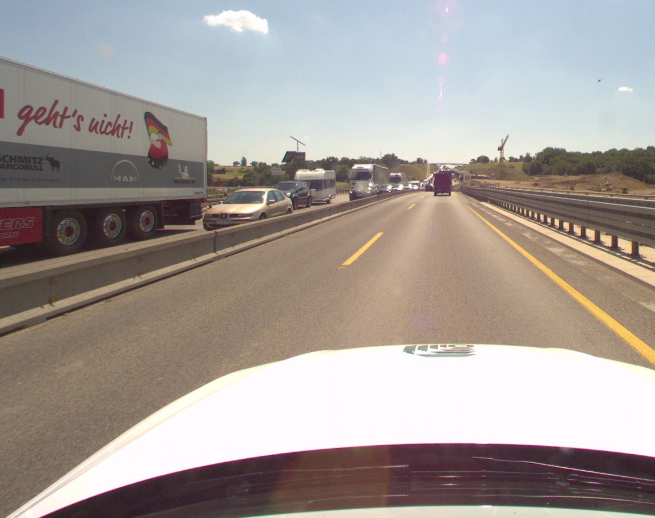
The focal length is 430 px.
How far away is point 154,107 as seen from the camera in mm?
13610

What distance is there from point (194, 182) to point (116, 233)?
3.62 metres

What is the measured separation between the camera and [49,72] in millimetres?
10339

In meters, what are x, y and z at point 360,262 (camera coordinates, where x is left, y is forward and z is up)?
(-0.69, 8.62, -0.07)

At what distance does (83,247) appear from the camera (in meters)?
11.8

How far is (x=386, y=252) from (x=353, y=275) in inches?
93.6

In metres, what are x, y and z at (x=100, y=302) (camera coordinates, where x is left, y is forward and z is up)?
(2.84, 6.78, -0.48)

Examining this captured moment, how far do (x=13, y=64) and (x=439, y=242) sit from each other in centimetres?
960

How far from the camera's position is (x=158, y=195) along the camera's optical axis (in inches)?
561

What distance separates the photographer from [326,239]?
12.4 meters

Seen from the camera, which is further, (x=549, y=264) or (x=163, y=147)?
(x=163, y=147)

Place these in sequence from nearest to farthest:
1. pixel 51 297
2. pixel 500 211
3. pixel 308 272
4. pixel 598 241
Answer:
1. pixel 51 297
2. pixel 308 272
3. pixel 598 241
4. pixel 500 211

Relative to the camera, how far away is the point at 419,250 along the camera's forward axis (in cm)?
989

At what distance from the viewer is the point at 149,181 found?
45.0 feet

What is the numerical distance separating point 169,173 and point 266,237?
4352 millimetres

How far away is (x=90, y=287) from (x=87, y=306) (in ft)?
0.86

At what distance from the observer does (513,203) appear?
18642 mm

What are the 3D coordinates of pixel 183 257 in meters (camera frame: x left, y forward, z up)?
(2.44, 8.73, 0.10)

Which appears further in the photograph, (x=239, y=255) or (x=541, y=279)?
(x=239, y=255)

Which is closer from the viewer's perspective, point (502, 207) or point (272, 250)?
point (272, 250)

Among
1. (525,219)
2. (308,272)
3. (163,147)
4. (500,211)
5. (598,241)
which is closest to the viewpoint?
(308,272)

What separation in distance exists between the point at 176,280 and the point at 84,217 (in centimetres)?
516

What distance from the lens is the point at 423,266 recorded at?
7959 millimetres
